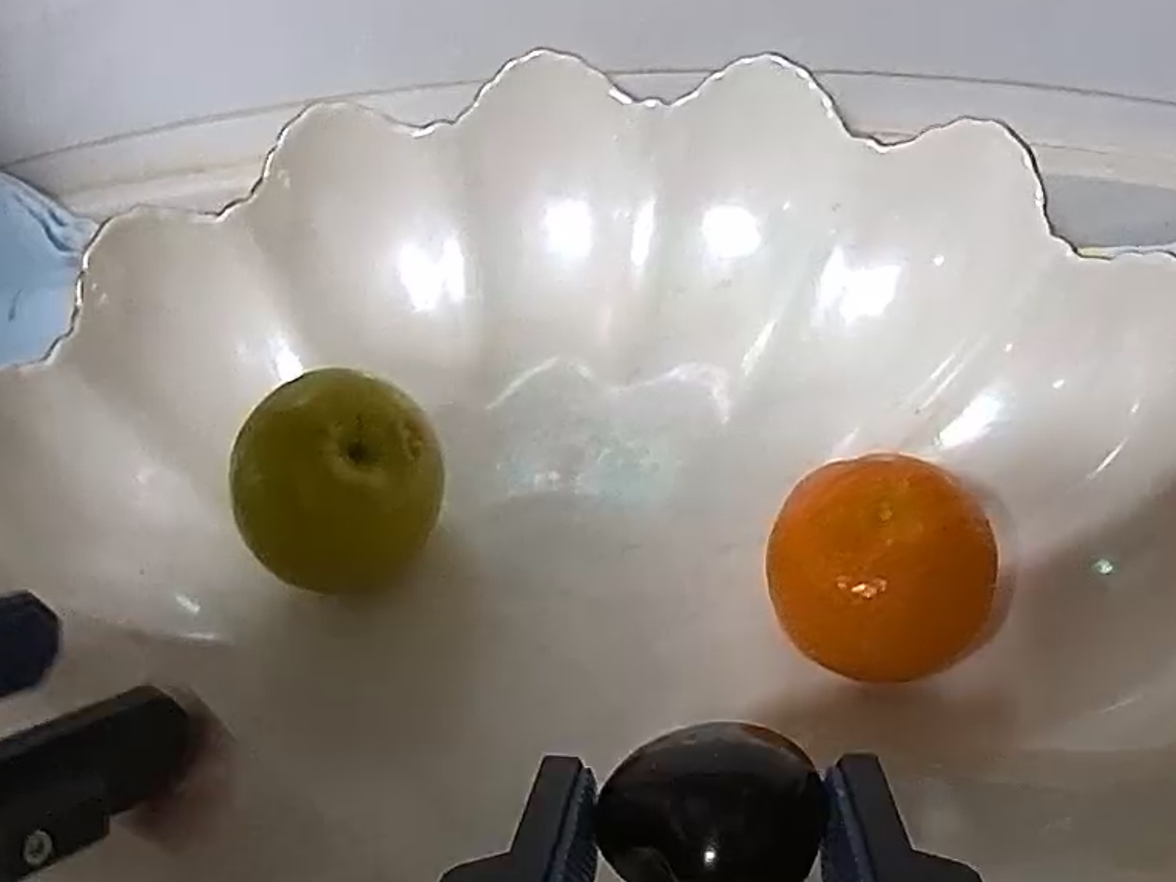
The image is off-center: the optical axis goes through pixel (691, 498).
Prompt: Where would the dark plum be in the camera's coordinate system (x right, y forward, z up)? Give x, y, z in inches.
Response: 0.0, 4.2, -1.3

